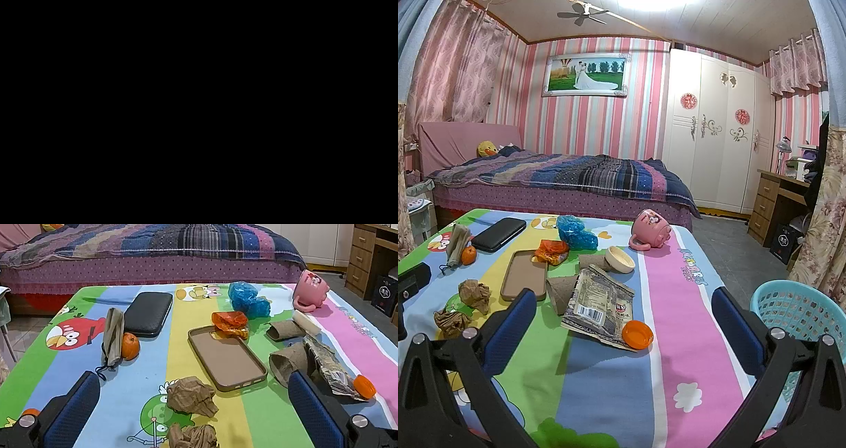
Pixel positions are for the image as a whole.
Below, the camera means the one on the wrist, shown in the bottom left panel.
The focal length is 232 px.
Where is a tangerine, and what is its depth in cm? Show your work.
Location: (130, 346)
Edge pixels: (130, 360), (132, 333)
Apparent size = √((132 - 130)² + (360 - 333)²) = 27 px
Physical size ≈ 4.1 cm
Depth = focal length × physical size / apparent size = 232 × 4.1 / 27 = 35.2 cm
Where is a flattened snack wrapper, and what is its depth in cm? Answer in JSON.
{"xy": [327, 365], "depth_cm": 24.4}
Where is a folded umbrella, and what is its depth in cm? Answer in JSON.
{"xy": [113, 338], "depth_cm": 31.6}
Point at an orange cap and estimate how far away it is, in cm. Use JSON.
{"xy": [365, 386], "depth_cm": 23.5}
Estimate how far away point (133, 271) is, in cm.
124.4
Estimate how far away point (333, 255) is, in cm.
248.1
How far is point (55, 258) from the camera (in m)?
1.21
